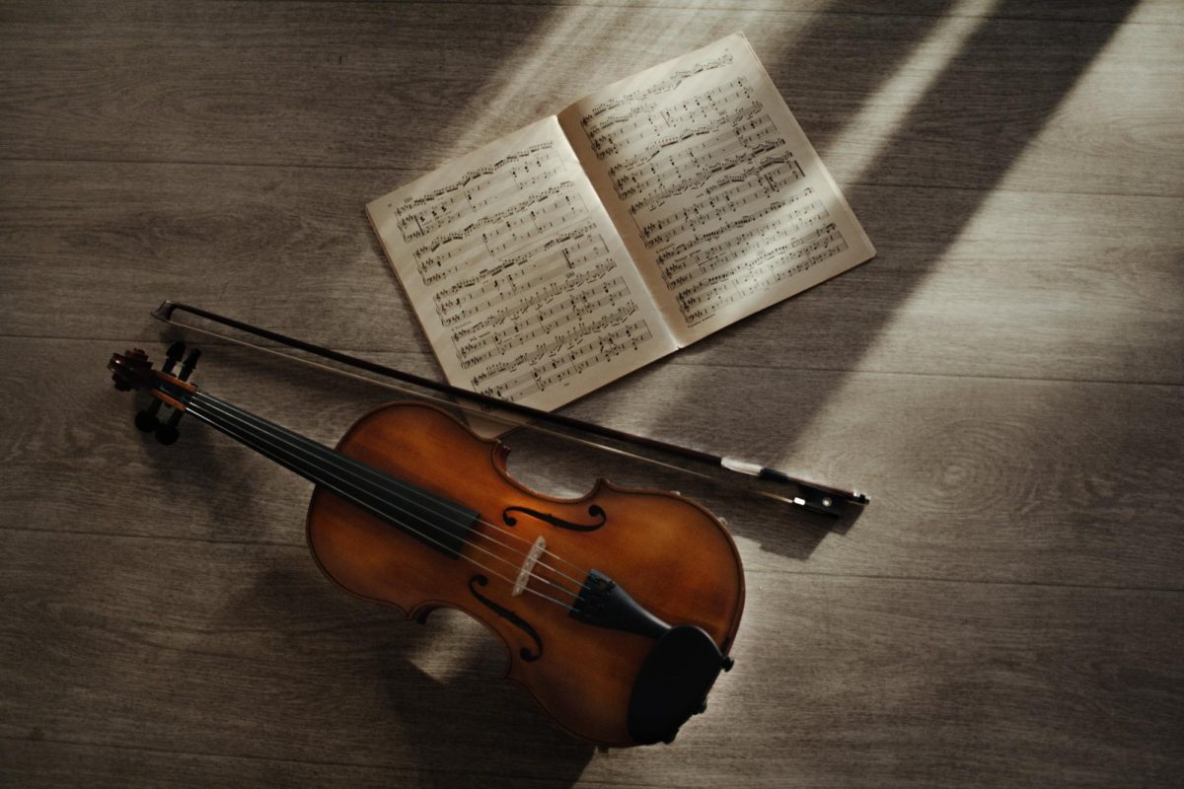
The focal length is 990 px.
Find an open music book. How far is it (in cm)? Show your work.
Location: (618, 230)
Opposite edges: (412, 304), (817, 155)
Size in pixels = sqrt((817 - 412)**2 + (304 - 155)**2) = 432 px
True size ~ 46.5 cm
Depth = focal length * true size / size in pixels = 990 * 46.5 / 432 = 106.6 cm
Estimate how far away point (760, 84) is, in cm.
108.7
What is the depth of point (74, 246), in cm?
111.0
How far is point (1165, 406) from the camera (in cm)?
101.4
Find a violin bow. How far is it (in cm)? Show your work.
Location: (537, 419)
Opposite edges: (152, 313), (868, 502)
Size in pixels = sqrt((868 - 152)**2 + (502 - 313)**2) = 741 px
True size ~ 74.3 cm
Depth = focal length * true size / size in pixels = 990 * 74.3 / 741 = 99.3 cm
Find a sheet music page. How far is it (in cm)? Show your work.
Location: (712, 187)
Opposite edges: (628, 78), (798, 291)
Size in pixels = sqrt((798 - 628)**2 + (291 - 78)**2) = 273 px
True size ~ 29.4 cm
Depth = focal length * true size / size in pixels = 990 * 29.4 / 273 = 106.6 cm
